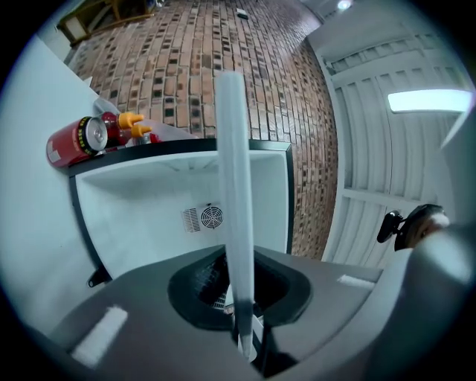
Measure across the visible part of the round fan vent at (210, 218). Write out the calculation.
Real size ≈ 8.5 cm
Opposite edges: (208, 228), (214, 206)
Apparent size = √((214 − 208)² + (228 − 206)²) = 23 px
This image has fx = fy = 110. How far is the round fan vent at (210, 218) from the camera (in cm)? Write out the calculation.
Distance = focal length × real size ÷ apparent size = 110 × 8.5 ÷ 23 = 40.7 cm
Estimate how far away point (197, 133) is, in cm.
47.5
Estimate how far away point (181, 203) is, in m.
0.353
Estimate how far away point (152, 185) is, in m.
0.307
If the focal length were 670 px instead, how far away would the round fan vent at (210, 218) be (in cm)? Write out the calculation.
Distance = focal length × real size ÷ apparent size = 670 × 8.5 ÷ 23 = 247.6 cm
